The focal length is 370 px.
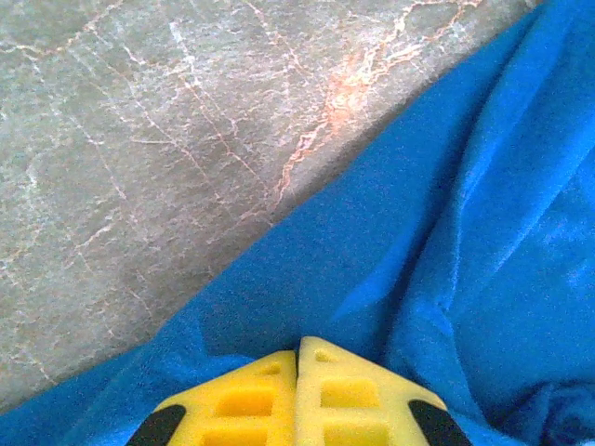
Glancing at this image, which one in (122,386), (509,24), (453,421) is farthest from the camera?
(509,24)

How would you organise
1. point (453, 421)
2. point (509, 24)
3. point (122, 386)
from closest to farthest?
1. point (453, 421)
2. point (122, 386)
3. point (509, 24)

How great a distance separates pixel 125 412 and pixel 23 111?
7.2cm

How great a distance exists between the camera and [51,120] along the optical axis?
85 millimetres

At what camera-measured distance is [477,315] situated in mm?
113

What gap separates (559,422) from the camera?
0.11 meters

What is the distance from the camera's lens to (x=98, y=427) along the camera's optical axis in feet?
0.26

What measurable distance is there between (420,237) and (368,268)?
0.02m

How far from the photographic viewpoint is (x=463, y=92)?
3.75 inches

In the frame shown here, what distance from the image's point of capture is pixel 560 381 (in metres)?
0.12

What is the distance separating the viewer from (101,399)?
0.08m

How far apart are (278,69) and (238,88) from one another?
0.45 inches

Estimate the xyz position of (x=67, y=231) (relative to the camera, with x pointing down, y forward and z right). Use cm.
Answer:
(0.2, 9.0, -5.6)

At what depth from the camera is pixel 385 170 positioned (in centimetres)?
9.1

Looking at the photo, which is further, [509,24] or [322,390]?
[509,24]

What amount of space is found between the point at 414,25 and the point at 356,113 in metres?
0.03

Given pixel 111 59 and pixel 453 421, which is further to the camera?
pixel 111 59

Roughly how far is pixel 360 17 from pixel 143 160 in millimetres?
67

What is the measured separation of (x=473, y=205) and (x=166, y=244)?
0.266 feet

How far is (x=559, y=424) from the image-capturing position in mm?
113

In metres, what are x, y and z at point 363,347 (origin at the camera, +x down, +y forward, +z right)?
(0.033, 0.097, 0.019)

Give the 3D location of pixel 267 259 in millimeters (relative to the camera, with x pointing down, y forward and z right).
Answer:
(9, 87, -6)

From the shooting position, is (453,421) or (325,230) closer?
(453,421)
